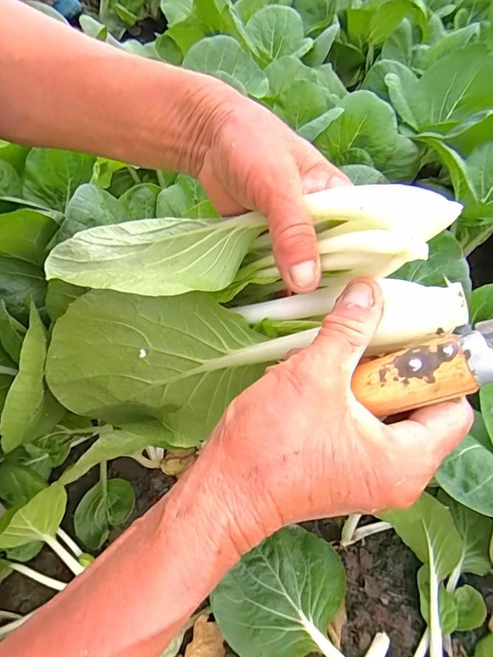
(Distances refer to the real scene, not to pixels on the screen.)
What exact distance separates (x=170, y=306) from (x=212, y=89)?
0.12 metres

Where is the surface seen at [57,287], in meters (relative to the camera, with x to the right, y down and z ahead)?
(-0.147, -0.032, 0.310)

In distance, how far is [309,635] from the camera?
1.173ft

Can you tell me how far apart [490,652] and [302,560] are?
187 millimetres

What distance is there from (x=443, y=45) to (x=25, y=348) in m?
0.99

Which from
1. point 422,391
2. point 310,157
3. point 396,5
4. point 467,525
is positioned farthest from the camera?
point 396,5

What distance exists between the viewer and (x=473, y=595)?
1.304 ft

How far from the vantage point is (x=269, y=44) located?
2.961 feet

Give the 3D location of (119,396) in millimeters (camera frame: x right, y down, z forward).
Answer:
(-88, 47, 276)

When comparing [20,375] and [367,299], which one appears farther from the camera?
[20,375]

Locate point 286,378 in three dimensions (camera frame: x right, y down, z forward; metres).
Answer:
(0.016, 0.020, 0.161)

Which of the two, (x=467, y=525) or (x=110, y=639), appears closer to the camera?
(x=110, y=639)

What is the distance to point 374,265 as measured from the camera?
0.18 metres

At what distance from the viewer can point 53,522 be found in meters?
0.35

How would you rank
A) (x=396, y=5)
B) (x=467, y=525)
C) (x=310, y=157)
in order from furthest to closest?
(x=396, y=5) > (x=467, y=525) > (x=310, y=157)

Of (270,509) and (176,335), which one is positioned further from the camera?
(176,335)

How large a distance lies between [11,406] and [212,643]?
0.965 feet

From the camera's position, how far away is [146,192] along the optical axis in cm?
44.0

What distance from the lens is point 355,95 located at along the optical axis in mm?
624

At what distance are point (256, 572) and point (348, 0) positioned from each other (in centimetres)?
116.6

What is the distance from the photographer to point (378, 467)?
0.15m

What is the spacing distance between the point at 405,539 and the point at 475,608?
0.267ft

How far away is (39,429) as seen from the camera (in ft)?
1.07
